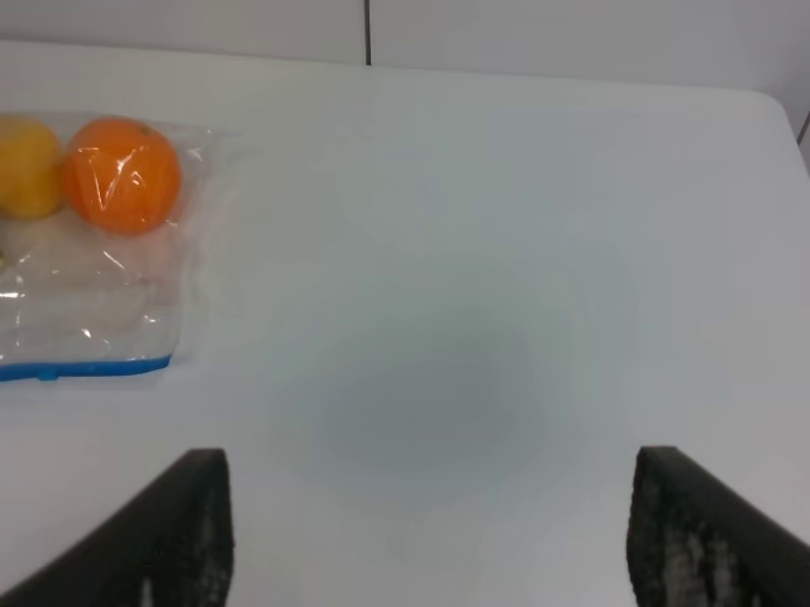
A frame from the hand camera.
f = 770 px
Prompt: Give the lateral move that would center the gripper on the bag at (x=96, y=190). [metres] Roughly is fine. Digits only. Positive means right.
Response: -0.19

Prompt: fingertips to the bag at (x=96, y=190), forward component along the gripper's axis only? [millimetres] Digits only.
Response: 383

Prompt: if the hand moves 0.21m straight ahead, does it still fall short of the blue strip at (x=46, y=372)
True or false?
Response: true

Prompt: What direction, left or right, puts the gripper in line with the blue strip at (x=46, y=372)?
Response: left

